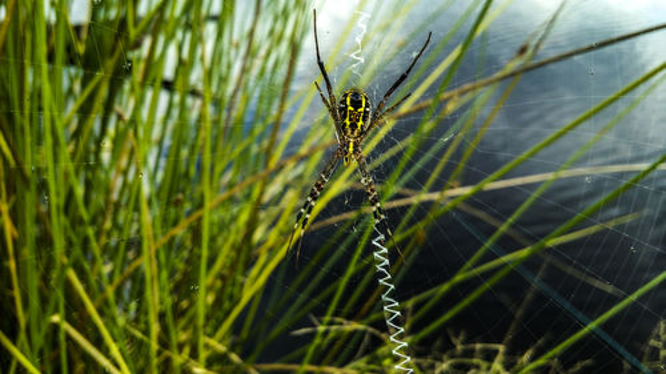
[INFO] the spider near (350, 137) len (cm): 6.5
